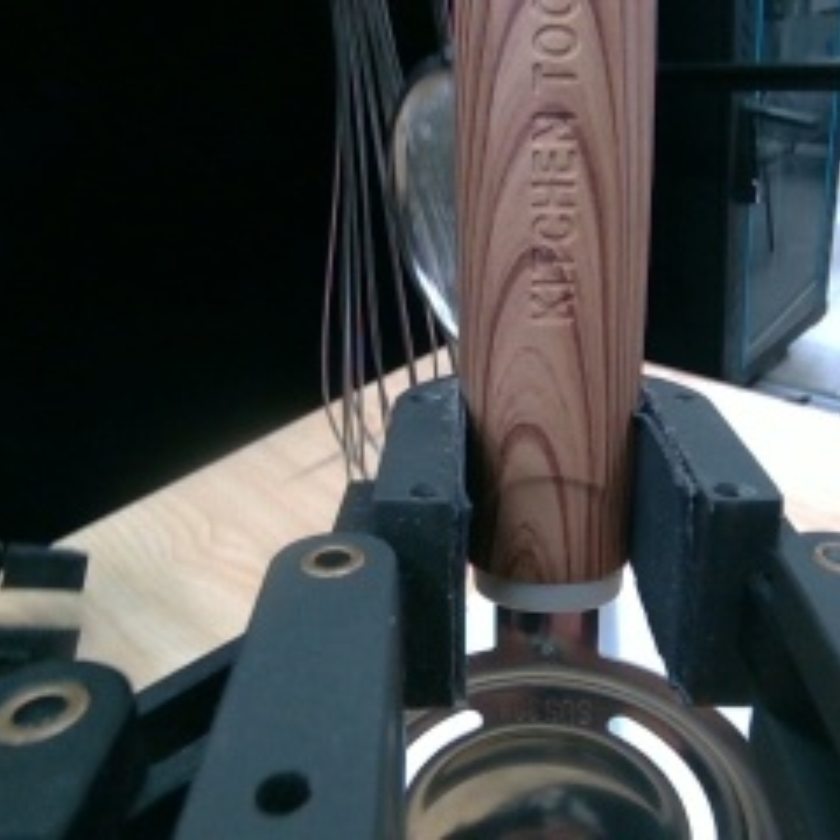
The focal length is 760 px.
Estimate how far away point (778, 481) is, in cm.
47.3
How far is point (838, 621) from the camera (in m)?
0.06
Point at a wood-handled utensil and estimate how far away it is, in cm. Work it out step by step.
Location: (554, 264)
Edges: (460, 308), (645, 308)
Size in the image = 645 - 460 = 185 px
True size ~ 2.3 cm
Distance = focal length * true size / size in the image = 760 * 2.3 / 185 = 9.4 cm
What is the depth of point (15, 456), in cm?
107.3
